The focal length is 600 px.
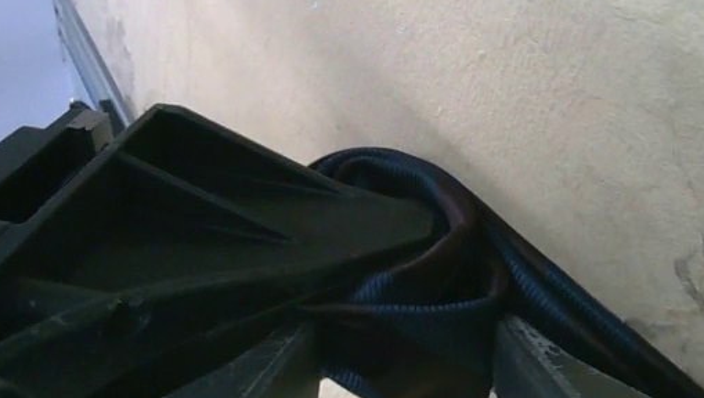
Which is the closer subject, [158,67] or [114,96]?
[158,67]

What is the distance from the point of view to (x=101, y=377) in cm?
11.6

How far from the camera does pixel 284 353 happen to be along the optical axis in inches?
4.33

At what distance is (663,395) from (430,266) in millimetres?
58

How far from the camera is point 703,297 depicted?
11.1 cm

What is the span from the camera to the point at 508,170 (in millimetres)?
150

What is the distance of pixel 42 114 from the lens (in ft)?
2.638

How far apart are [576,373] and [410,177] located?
0.083 m

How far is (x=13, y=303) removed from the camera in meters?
0.115

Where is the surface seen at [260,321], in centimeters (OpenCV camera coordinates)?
(-2.0, 2.7, 13.6)

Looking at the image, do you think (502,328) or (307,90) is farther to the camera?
(307,90)

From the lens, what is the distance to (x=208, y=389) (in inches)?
3.66

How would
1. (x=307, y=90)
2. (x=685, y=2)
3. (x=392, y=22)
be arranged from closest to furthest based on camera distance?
(x=685, y=2)
(x=392, y=22)
(x=307, y=90)

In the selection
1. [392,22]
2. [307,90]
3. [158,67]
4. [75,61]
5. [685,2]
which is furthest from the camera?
[75,61]

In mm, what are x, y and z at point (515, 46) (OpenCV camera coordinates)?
(38, -36, 136)

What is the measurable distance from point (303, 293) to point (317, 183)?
1.34 inches

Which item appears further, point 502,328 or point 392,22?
point 392,22

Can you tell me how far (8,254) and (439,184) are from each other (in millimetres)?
99

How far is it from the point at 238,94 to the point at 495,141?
184mm

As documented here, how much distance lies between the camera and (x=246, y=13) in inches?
10.59

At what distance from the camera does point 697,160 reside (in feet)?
0.342

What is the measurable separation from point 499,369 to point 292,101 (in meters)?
0.152

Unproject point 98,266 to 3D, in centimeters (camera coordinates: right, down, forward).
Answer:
(-5.3, 1.4, 13.2)
